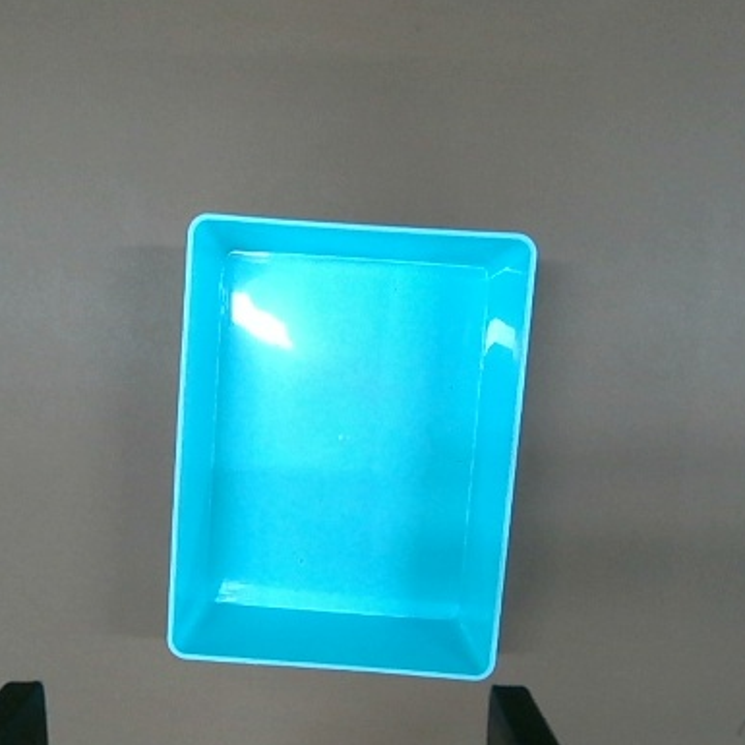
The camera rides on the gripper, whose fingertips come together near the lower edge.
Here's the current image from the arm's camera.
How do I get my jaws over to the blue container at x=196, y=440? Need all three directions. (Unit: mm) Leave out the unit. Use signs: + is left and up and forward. 80, 30, 413
